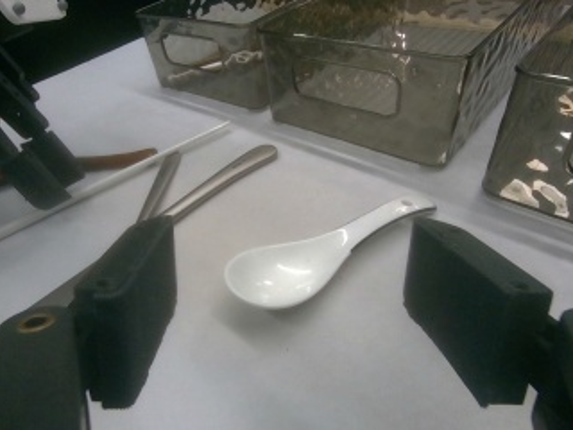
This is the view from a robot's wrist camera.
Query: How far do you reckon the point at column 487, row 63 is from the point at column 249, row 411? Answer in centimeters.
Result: About 24cm apart.
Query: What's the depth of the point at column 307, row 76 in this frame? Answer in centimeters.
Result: 29cm or so.
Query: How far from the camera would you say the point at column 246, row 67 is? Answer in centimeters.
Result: Approximately 33cm.
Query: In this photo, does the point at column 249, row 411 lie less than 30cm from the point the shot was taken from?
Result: yes
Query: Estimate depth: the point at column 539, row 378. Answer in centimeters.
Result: Roughly 7cm from the viewpoint.
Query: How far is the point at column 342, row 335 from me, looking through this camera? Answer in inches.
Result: That's 7in.
